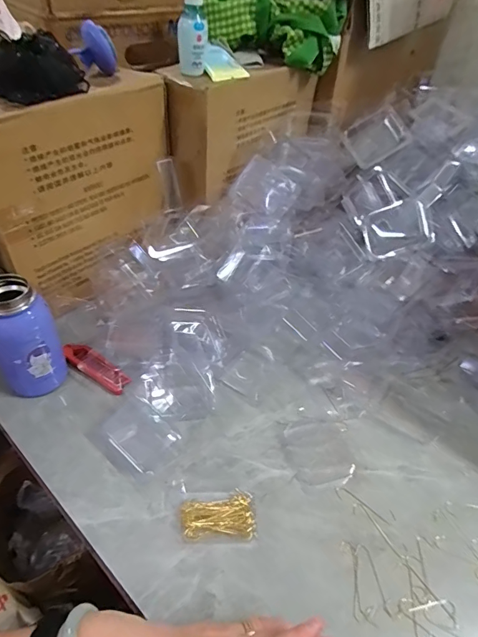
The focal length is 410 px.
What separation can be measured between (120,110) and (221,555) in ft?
1.77

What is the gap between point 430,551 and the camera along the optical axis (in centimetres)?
39.3

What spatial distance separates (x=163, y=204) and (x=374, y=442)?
471 millimetres

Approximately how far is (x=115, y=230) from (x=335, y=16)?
17.64 inches

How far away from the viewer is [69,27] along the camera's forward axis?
0.67 meters

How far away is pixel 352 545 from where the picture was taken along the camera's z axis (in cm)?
39.0

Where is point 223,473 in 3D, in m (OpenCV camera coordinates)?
(-0.017, 0.171, 0.433)

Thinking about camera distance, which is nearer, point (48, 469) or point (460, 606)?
point (460, 606)

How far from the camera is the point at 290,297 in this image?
586 mm

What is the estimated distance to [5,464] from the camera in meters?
0.67

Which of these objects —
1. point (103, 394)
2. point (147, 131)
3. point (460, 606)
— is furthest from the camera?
point (147, 131)

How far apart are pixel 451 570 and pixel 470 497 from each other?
0.09 m

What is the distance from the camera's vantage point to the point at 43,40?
0.48m

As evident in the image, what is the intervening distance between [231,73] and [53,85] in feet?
0.85

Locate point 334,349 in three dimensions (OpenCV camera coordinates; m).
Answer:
(0.127, 0.045, 0.557)

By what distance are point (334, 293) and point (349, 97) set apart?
38.3 cm

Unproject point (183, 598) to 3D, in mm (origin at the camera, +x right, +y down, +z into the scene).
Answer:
(-49, 250, 340)

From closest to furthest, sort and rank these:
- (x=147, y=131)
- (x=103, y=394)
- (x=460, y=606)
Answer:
(x=460, y=606) → (x=103, y=394) → (x=147, y=131)

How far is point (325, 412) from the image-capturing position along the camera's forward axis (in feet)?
1.68

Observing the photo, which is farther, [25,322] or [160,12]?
[160,12]

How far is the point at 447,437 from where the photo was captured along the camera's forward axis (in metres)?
0.50

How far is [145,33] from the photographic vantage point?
73.2 centimetres

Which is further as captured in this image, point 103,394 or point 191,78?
point 191,78
